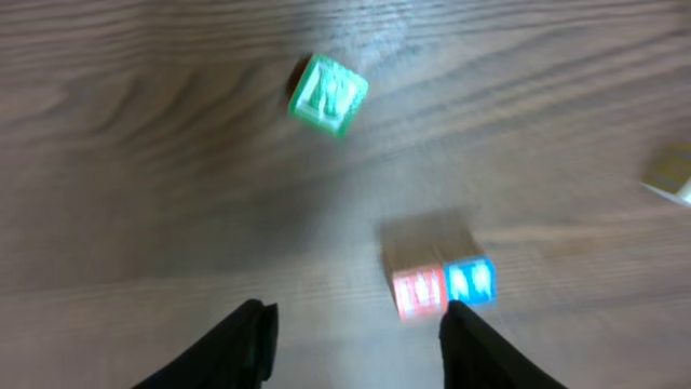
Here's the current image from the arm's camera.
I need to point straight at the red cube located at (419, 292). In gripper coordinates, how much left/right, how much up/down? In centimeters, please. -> Right 4.3 centimeters; down 6.8 centimeters.
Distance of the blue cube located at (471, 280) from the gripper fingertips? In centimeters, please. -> 13.3 centimeters.
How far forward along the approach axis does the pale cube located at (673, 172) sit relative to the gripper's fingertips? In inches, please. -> 5.1 inches.
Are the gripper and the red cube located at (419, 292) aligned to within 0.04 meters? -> No.
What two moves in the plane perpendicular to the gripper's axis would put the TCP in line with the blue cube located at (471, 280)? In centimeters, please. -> Right 7.4 centimeters; down 6.3 centimeters.
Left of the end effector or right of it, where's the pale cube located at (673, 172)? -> Right.
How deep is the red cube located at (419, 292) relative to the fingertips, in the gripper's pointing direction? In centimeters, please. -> 8.8 centimeters.
